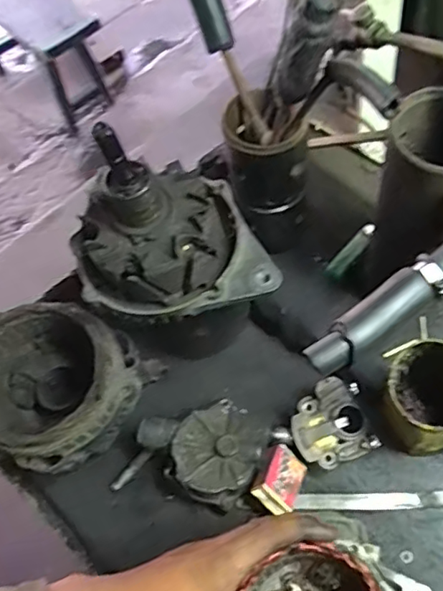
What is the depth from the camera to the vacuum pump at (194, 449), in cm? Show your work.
Opposite edges: (111, 488), (269, 426)
Physical size across the line of sight ≈ 15.9 cm
Apparent size = √((269 - 111)² + (488 - 426)²) = 170 px
Focal length ≈ 560 px
Distance = focal length × physical size / apparent size = 560 × 15.9 / 170 = 52.4 cm
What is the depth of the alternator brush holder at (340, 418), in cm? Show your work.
Opposite edges: (319, 381), (354, 460)
Physical size across the line of sight ≈ 8.2 cm
Apparent size = √((354 - 319)² + (460 - 381)²) = 86 px
Distance = focal length × physical size / apparent size = 560 × 8.2 / 86 = 53.4 cm
